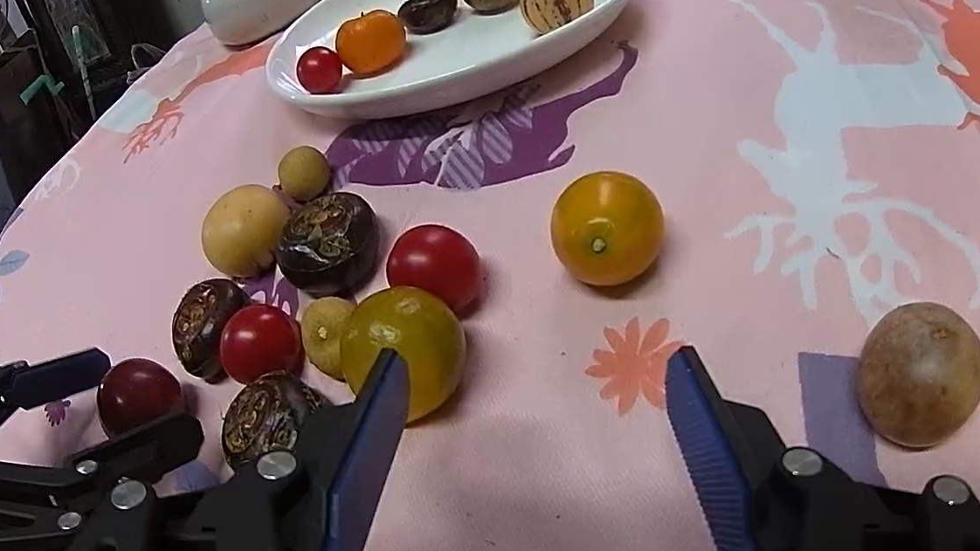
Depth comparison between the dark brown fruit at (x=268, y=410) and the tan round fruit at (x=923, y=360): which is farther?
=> The dark brown fruit is further away.
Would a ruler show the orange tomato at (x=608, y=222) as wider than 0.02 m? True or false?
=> True.
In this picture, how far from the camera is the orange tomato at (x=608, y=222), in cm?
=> Close to 16.3 cm.
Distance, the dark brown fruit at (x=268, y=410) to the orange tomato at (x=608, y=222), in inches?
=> It comes to 4.9 in.
